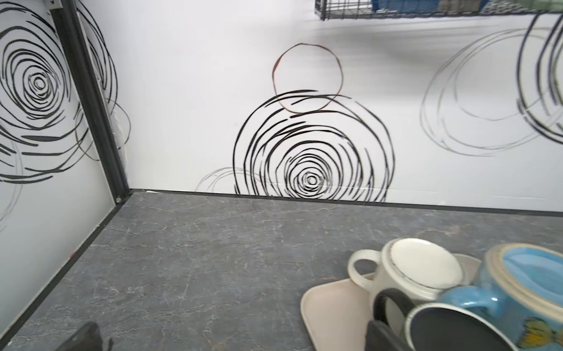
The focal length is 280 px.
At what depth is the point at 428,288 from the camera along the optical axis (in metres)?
0.31

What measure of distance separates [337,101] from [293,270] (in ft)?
0.95

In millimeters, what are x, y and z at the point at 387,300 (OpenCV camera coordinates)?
(107, 122, 317)

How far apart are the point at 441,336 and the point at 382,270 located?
92mm

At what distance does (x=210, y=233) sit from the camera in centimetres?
47.9

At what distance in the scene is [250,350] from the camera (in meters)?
0.32

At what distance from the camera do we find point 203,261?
1.397 feet

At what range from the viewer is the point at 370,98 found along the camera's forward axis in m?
0.53

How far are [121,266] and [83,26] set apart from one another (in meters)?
0.41

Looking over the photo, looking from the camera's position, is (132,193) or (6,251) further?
(132,193)

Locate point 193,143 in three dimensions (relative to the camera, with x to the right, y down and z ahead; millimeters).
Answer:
(-191, -63, 578)

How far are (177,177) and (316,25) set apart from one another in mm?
399

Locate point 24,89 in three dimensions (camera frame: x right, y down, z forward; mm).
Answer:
(-404, -127, 378)

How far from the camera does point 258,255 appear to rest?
17.47 inches

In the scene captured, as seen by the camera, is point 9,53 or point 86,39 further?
point 86,39

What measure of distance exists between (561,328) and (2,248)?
628mm

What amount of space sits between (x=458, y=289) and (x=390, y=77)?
13.22 inches

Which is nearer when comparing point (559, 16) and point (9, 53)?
point (9, 53)

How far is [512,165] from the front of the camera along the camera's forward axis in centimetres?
56.4

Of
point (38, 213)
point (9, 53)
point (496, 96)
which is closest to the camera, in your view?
point (9, 53)

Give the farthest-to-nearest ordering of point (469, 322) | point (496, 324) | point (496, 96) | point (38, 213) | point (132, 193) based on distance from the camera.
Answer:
1. point (132, 193)
2. point (496, 96)
3. point (38, 213)
4. point (496, 324)
5. point (469, 322)

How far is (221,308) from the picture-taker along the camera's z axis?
364 millimetres

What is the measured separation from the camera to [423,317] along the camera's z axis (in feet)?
0.86
